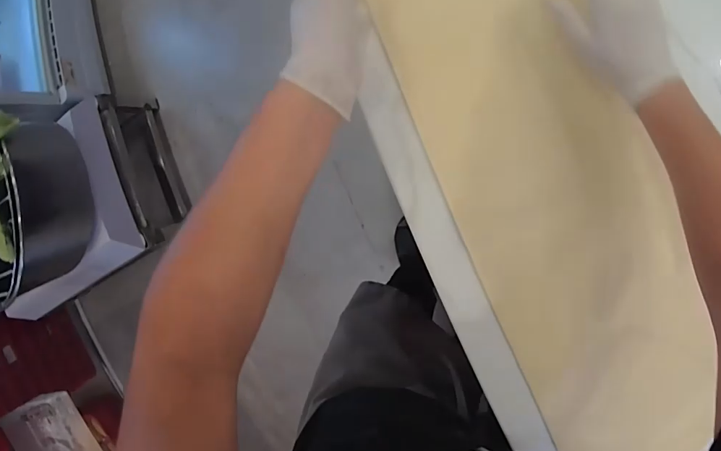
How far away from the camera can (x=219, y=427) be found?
0.895ft

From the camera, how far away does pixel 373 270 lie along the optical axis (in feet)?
5.047

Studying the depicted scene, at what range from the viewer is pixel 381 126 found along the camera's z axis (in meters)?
0.442

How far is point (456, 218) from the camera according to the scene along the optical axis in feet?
1.496

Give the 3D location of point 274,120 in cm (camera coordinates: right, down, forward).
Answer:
(-6.3, -7.2, 30.4)

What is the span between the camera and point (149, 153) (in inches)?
53.04

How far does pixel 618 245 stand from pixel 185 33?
4.800 feet

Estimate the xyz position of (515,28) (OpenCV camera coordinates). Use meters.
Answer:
(0.148, -0.200, 0.395)

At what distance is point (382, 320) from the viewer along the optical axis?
70.6 cm

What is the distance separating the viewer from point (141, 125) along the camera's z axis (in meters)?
1.318

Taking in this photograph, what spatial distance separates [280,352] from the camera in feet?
5.257

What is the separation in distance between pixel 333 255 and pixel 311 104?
119.4cm

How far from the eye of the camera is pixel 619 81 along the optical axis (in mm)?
323

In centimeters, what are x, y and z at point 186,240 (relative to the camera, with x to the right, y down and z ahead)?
(-11.9, 1.0, 28.4)
